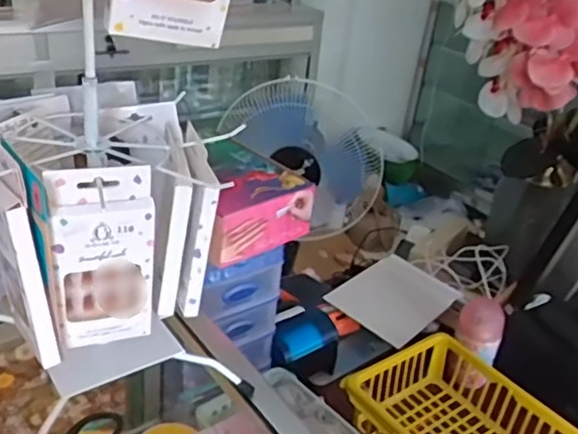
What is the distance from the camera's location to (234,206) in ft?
2.14

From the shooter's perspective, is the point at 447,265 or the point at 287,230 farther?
the point at 447,265

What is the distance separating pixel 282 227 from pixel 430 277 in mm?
448

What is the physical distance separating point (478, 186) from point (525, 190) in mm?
1839

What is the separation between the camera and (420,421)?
85.6 cm

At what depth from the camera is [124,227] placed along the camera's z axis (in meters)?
0.41

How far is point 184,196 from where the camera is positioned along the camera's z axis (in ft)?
1.47

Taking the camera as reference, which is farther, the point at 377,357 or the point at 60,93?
the point at 377,357

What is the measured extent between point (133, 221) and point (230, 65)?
181.4 centimetres

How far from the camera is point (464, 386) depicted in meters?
0.91

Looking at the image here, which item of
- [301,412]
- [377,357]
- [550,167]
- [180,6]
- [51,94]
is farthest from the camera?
[550,167]

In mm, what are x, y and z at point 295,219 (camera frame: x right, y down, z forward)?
(8, 3, 720)

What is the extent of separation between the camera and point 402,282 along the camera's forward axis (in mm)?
1068

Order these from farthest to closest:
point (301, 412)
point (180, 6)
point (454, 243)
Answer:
point (454, 243), point (301, 412), point (180, 6)

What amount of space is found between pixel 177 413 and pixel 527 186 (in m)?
0.69

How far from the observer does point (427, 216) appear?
9.409 ft

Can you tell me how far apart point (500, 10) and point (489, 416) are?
62.0 centimetres

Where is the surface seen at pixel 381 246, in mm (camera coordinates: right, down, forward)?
(374, 121, 2506)

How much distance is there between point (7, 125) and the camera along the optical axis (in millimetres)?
439

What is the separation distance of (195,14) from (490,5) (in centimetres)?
79.0

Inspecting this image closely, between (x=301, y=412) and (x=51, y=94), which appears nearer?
(x=51, y=94)

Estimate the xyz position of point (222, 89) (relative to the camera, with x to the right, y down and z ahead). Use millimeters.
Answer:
(-236, -455, 2201)

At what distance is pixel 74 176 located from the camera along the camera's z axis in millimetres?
389
